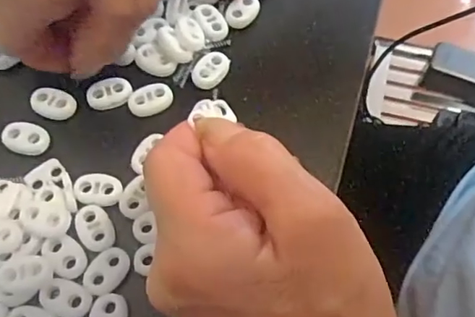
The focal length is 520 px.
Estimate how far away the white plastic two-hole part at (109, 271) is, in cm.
22.5
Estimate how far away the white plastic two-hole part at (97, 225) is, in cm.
23.3
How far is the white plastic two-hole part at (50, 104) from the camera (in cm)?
26.0
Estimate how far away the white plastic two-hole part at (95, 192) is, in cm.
23.9
